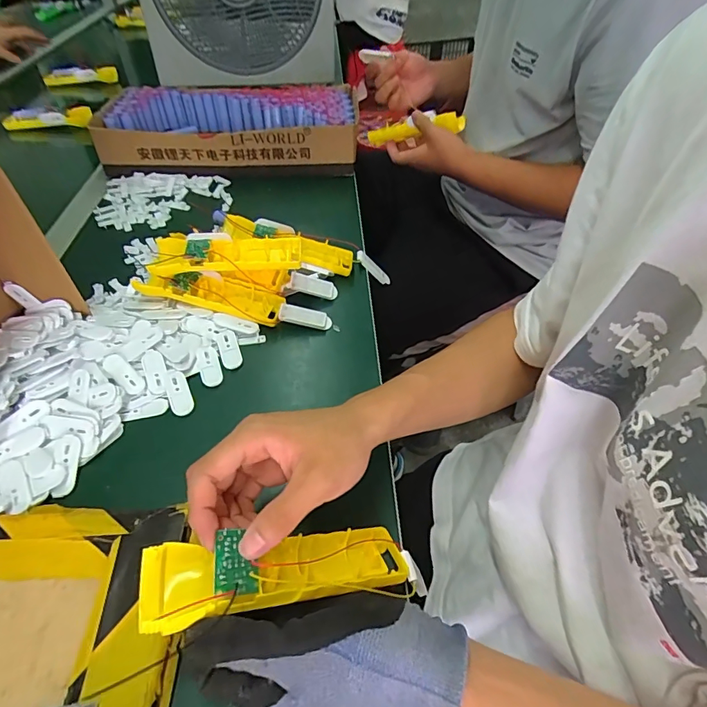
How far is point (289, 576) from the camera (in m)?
0.26
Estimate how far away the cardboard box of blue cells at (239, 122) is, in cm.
78.2
